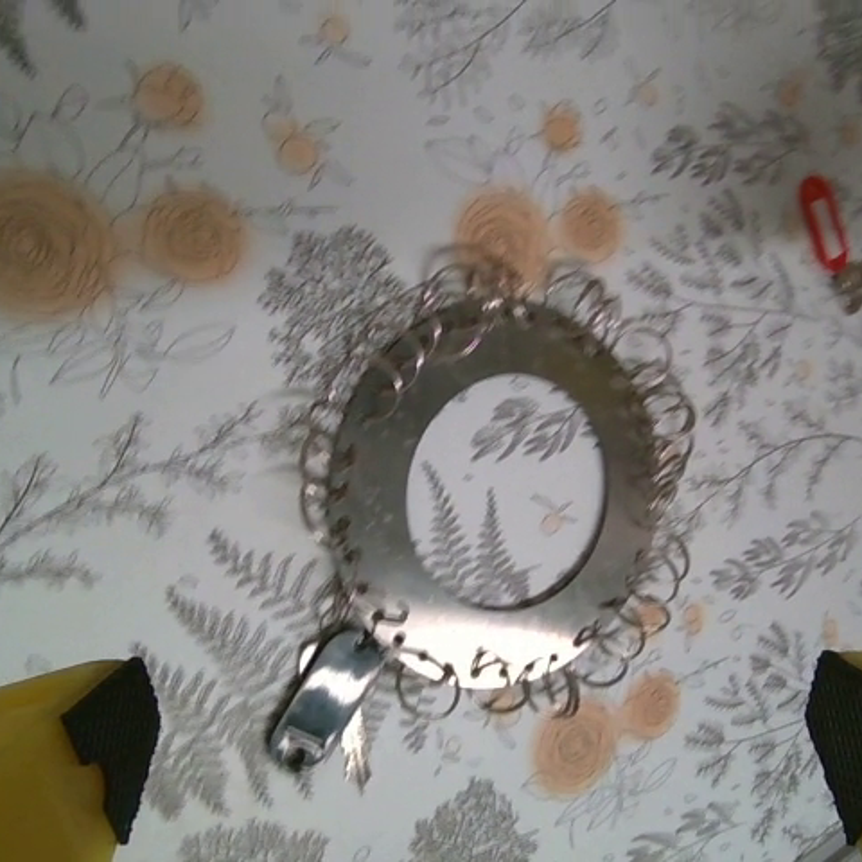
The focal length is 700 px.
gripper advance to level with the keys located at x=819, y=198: 28.4 cm
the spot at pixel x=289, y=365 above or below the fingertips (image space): above
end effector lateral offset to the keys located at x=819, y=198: right 16.6 cm
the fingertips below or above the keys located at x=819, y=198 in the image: below
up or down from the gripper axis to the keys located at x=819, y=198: up
